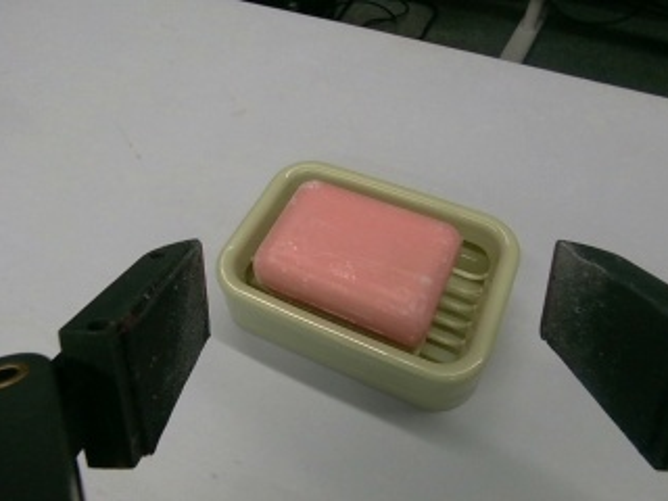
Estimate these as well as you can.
The distance between the lens and the spot at pixel (117, 49) is 0.357 metres.
Looking through the camera, the spot at pixel (351, 184) is about 0.224 metres away.
From the viewpoint of this photo, the spot at pixel (431, 130) is 0.286 metres away.
